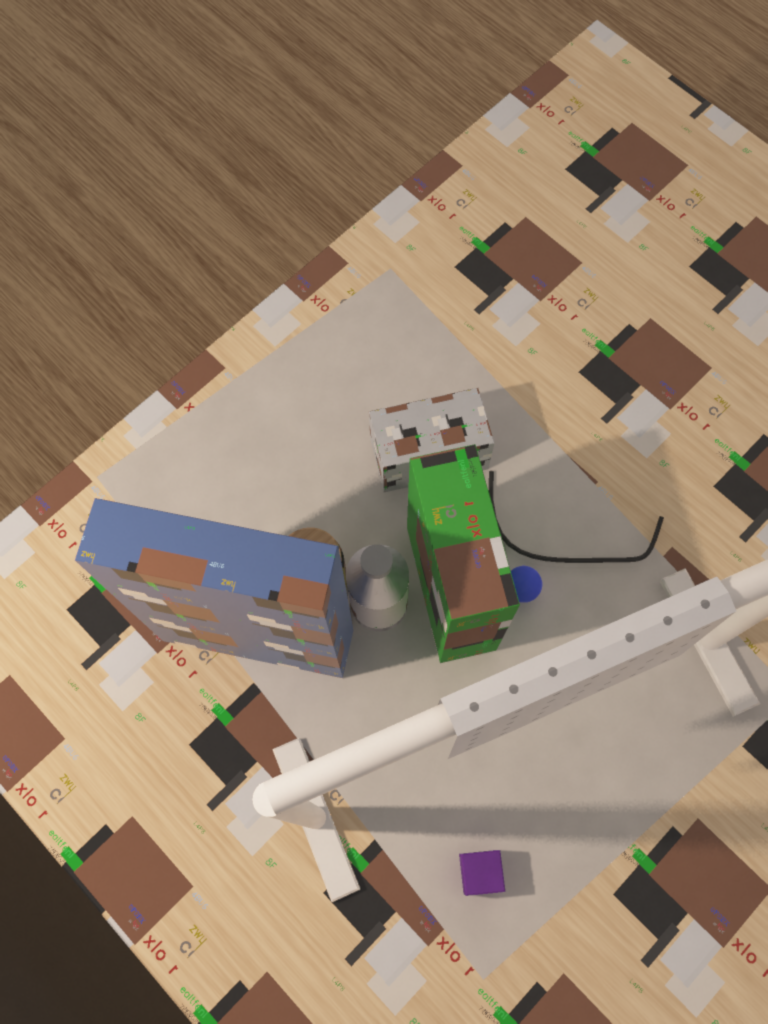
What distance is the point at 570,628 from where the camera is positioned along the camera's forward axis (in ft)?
3.502

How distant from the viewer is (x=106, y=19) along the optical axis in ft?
8.026

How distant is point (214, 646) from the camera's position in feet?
3.372

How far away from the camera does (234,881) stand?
0.987m

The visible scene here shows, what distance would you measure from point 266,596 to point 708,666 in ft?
1.732

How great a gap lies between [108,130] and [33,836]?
1649mm

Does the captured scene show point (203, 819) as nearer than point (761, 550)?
Yes

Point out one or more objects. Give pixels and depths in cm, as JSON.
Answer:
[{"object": "box", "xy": [459, 553], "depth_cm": 87.8}]

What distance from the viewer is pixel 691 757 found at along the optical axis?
102.2cm

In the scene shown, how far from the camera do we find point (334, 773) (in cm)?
62.5

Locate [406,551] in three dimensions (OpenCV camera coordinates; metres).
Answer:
(0.025, 0.044, 1.097)

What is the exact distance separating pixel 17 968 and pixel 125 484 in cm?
52.2

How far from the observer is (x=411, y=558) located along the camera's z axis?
1095mm

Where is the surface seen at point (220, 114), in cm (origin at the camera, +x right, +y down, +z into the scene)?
(-38.9, -94.6, 234.9)

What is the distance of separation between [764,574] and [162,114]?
2106 millimetres

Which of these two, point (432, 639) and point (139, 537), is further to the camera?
point (432, 639)

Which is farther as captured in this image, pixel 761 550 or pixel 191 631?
pixel 761 550

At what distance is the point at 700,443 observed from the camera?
44.75 inches
